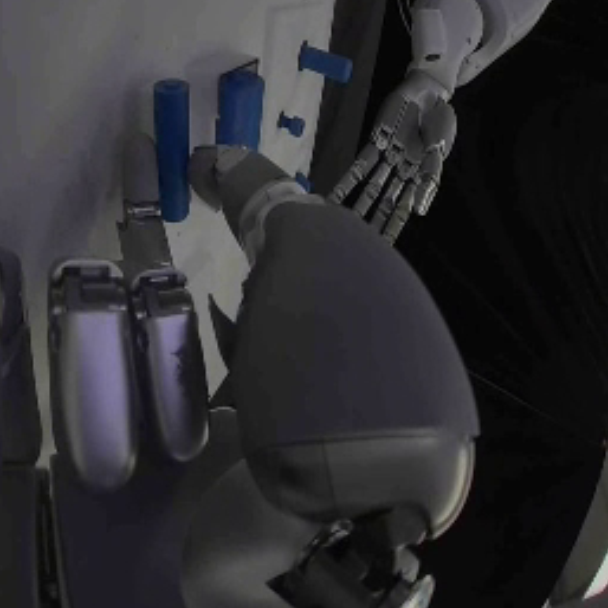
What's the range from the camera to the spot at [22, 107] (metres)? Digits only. 0.066
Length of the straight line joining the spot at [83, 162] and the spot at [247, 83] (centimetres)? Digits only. 8.7
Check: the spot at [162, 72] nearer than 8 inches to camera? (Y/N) Y
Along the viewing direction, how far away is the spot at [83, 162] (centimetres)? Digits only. 9.9
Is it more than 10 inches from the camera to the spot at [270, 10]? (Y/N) N
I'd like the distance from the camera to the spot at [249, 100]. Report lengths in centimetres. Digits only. 14.8
